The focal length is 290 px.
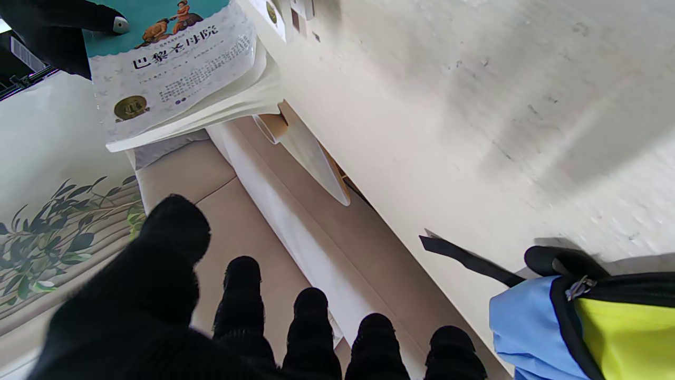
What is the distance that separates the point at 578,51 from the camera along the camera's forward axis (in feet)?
0.400

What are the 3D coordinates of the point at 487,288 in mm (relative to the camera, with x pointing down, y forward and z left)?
(101, 315, -180)

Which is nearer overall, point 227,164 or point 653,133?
point 653,133

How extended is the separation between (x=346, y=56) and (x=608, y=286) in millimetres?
285

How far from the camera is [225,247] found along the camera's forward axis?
1.876 ft

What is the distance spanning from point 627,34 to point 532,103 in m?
0.051

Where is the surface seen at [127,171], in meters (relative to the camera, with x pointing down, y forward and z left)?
(-0.056, 0.666, 0.454)

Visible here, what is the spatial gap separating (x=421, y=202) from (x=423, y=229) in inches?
2.15

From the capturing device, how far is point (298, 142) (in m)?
0.616

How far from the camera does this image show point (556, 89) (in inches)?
5.46

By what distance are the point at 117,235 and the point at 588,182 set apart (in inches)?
28.18

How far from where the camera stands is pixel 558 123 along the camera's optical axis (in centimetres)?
14.8

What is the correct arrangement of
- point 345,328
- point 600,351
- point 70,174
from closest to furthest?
point 600,351 < point 345,328 < point 70,174

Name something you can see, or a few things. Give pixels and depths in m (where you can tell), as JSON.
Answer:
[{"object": "book", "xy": [174, 69]}, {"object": "black strap", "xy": [463, 260], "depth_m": 0.320}]

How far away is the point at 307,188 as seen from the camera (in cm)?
58.6

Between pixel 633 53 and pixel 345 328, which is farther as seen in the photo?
pixel 345 328

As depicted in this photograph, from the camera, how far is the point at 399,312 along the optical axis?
0.457m

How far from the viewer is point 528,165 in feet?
0.587
